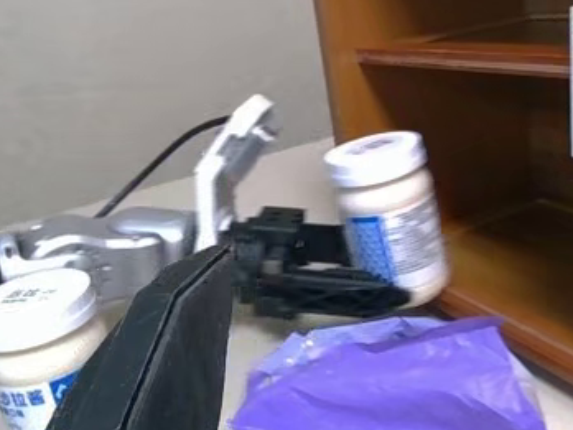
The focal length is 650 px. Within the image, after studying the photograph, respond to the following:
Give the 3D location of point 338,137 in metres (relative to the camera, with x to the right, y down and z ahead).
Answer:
(0.035, -0.052, 0.432)

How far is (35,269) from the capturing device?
360 mm

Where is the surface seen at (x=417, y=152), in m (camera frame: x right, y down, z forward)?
(0.072, -0.034, 0.350)

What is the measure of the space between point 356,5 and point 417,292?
18.9 cm

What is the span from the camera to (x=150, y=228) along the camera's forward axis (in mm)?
375

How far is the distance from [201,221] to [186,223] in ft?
0.040

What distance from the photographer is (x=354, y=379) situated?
0.224 m

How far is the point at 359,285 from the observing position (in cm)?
35.8

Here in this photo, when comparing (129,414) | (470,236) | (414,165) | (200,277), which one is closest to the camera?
(129,414)

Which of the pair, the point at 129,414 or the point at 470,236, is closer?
the point at 129,414

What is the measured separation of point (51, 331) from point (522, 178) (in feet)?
1.210

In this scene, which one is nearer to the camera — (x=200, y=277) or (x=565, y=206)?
(x=200, y=277)

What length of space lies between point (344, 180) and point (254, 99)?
90 millimetres

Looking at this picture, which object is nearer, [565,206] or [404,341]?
[404,341]

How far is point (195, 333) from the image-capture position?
0.088m

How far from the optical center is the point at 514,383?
0.707 feet

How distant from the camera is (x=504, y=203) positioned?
50.1 centimetres

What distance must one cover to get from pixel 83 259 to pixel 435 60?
8.54 inches

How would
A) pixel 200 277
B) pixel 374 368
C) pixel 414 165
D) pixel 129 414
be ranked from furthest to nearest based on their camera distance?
pixel 414 165, pixel 374 368, pixel 200 277, pixel 129 414

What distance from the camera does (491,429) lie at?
20.6 centimetres

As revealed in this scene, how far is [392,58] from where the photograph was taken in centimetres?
34.9

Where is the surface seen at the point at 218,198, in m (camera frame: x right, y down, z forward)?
(-0.039, -0.010, 0.377)
